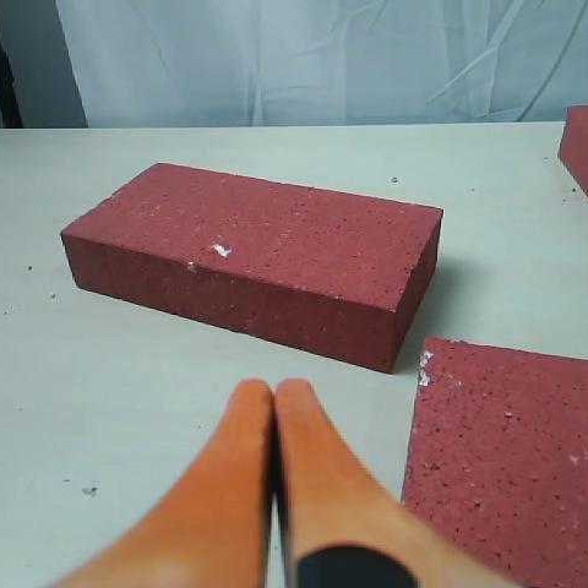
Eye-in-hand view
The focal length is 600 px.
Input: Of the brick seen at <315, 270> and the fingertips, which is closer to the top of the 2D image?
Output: The brick seen at <315, 270>
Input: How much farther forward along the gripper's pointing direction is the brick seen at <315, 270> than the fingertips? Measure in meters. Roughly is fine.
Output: About 0.24 m
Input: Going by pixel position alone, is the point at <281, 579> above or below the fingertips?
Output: Below
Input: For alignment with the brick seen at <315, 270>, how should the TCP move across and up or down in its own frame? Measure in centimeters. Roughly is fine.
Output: 3 cm right and 6 cm down
